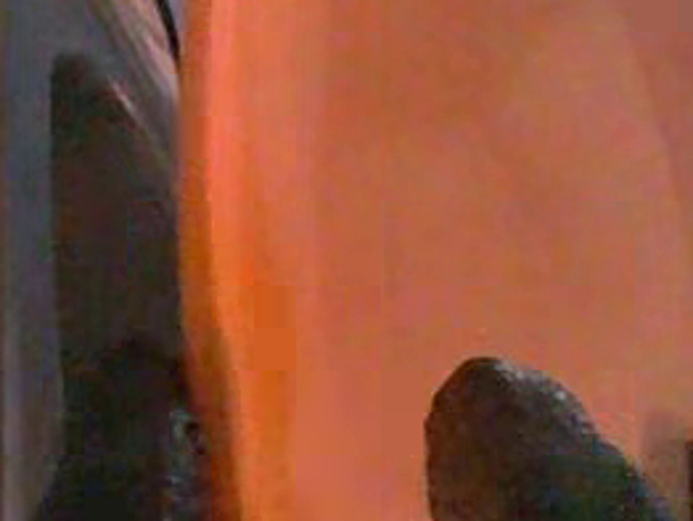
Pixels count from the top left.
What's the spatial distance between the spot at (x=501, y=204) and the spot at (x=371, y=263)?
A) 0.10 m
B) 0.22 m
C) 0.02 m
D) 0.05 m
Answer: D)
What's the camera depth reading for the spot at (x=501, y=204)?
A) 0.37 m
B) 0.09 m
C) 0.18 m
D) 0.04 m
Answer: C)
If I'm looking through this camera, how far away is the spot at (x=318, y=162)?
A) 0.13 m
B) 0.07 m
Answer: A)
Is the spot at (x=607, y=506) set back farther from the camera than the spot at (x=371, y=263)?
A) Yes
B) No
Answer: B)
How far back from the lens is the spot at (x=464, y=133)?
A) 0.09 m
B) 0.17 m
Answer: B)
